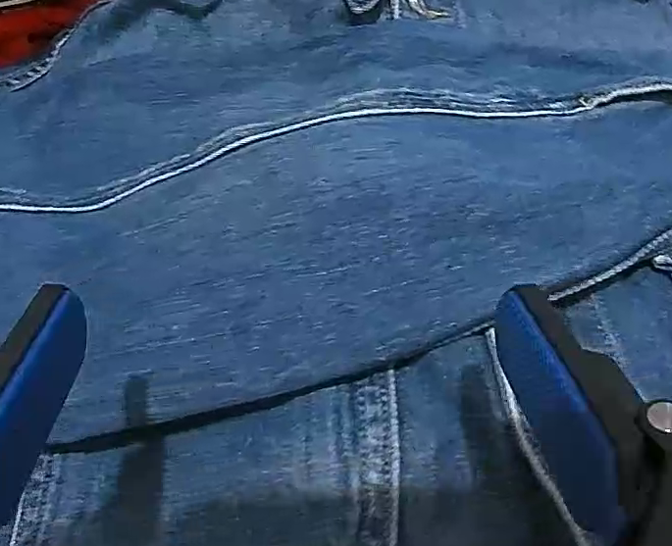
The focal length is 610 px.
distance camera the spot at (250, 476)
6.3 inches from the camera.

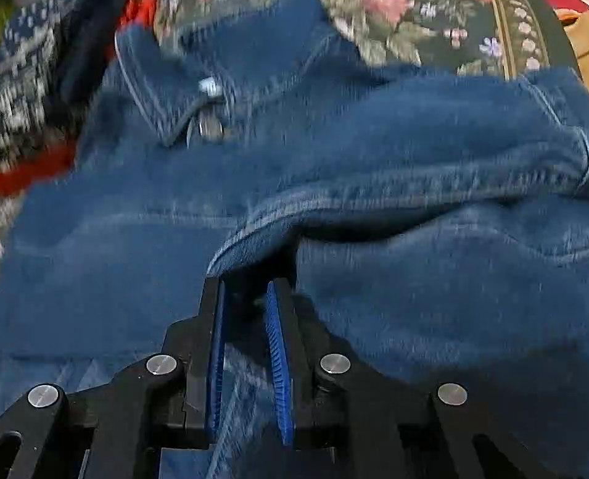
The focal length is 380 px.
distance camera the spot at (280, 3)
9.8 inches from the camera.

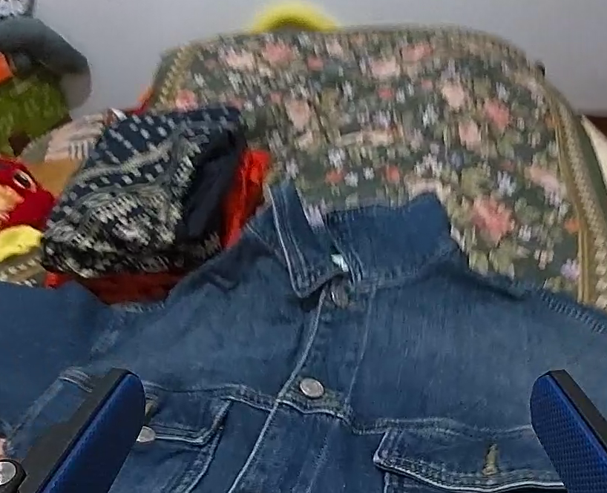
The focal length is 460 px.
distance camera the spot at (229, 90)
28.7 inches from the camera.

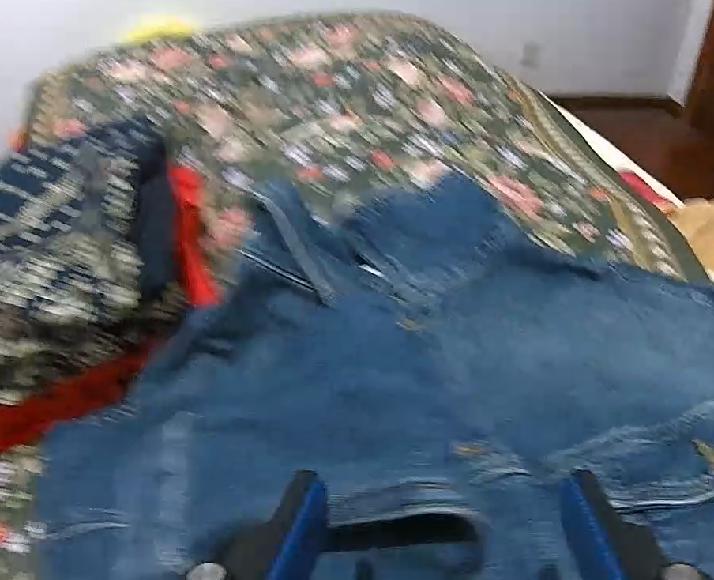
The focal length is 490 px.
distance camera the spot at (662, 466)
7.2 inches from the camera.

